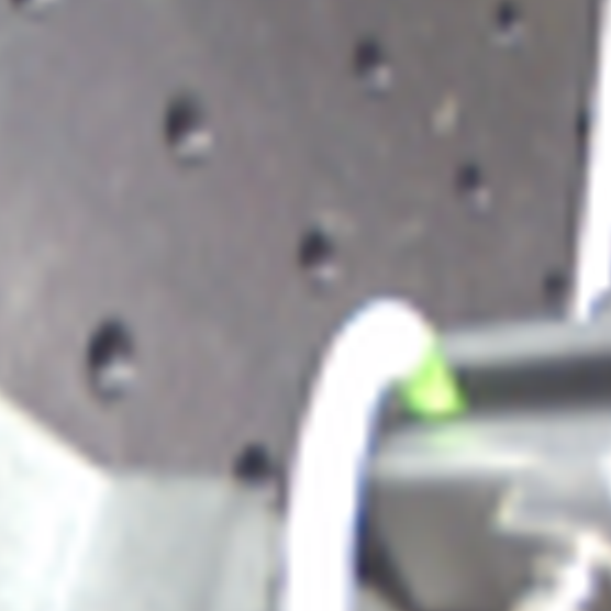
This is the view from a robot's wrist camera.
Question: What's the distance to the spot at pixel <283, 105> from the camera position (cm)? Return JSON.
Answer: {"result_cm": 15.4}

Question: Camera-to-spot at pixel <116, 72> range (cm)? Return JSON.
Answer: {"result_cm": 13.6}

Question: How much distance separates the camera from the spot at pixel <116, 305> (cm)? Return JSON.
Answer: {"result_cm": 13.5}

Question: What's farther from the viewpoint: the spot at pixel <572, 94> or the spot at pixel <16, 5>? Return JSON.
Answer: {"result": "spot at pixel <572, 94>"}

Question: The spot at pixel <572, 94> to the spot at pixel <83, 194>, how far (cm)? Return JSON.
Answer: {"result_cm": 10.1}

